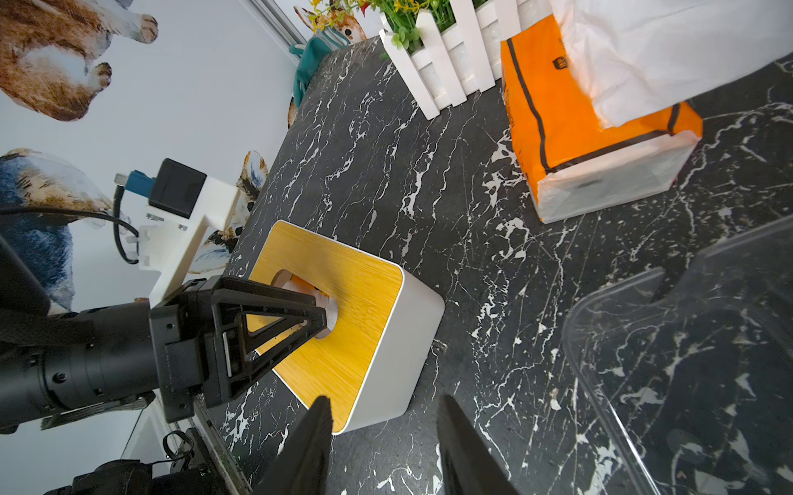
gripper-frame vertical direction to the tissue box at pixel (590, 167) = up
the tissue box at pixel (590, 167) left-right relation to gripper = right
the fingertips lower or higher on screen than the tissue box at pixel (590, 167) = lower
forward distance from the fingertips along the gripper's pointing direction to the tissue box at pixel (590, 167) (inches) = 5.2
